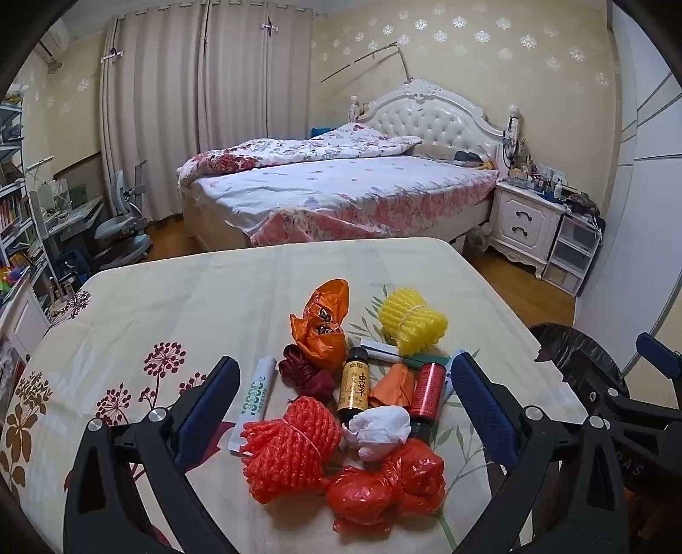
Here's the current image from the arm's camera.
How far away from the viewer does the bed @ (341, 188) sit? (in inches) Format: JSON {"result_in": 32.5}
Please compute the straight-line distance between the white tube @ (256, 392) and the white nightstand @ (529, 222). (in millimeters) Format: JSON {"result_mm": 1907}
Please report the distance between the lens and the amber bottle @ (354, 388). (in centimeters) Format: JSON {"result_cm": 19.8}
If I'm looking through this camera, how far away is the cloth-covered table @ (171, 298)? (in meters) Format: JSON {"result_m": 0.322}
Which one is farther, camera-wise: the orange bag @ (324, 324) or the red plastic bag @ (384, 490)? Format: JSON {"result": "orange bag"}
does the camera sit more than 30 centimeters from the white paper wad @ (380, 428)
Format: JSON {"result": false}
